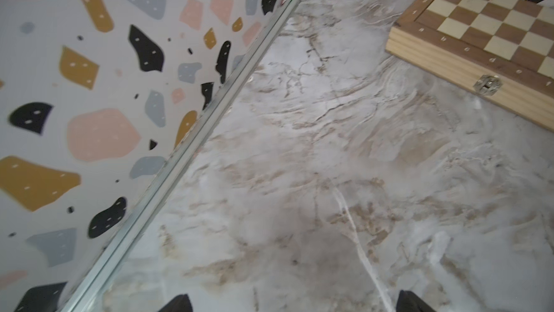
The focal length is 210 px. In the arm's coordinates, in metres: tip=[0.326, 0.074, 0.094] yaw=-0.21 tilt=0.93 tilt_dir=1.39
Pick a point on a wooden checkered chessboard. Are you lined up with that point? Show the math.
Wooden checkered chessboard: at (544, 39)
Spot straight below the gripper: (300, 301)
Offset right in the image ≈ 0.256 m
Offset up in the image ≈ 0.227 m
Image right, in the arm's axes = (cos(yaw), sin(yaw)) = (cos(-0.21), sin(-0.21)) = (0.978, -0.208)
Image up, in the arm's axes = (-sin(yaw), cos(yaw)) = (0.208, 0.978)
Move = offset right * image right + offset up * image up = 0.256 * (0.978, -0.208) + 0.227 * (0.208, 0.978) = (0.298, 0.169) m
Goal = tip + move = (0.326, 0.074) + (0.298, 0.169) = (0.624, 0.243) m
Length of the move = sqrt(0.298^2 + 0.169^2) = 0.343 m
Lined up (within 0.02 m)? 0.343 >= 0.02, so no
